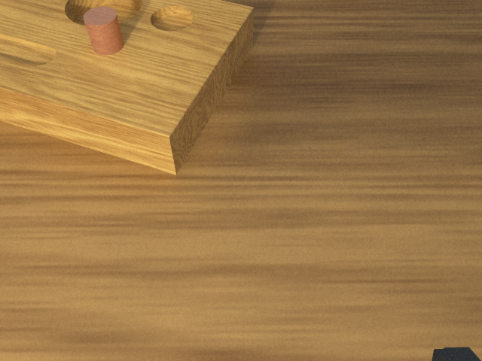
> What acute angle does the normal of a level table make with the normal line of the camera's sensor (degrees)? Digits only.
37
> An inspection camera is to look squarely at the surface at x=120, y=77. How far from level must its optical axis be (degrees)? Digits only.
90
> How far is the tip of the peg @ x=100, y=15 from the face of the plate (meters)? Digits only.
0.020
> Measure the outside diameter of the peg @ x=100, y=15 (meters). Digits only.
0.019
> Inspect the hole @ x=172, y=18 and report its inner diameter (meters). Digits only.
0.028
